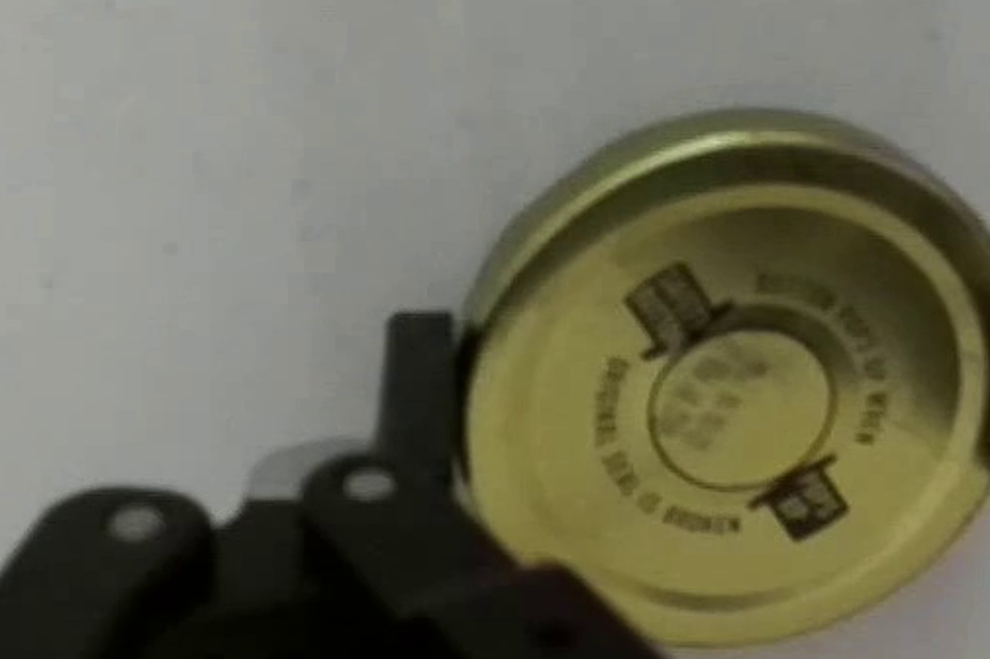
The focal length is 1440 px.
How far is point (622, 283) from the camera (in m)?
0.160
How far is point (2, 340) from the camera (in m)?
0.170
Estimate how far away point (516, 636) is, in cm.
9.4
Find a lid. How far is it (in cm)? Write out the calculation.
Pixel: (610, 442)
Opposite edges: (511, 230), (970, 521)
Span in the image = √((970 − 511)² + (521 − 230)²) = 543 px
Real span ≈ 6.7 cm
Distance = focal length × real span ÷ span in the image = 1440 × 6.7 ÷ 543 = 17.8 cm
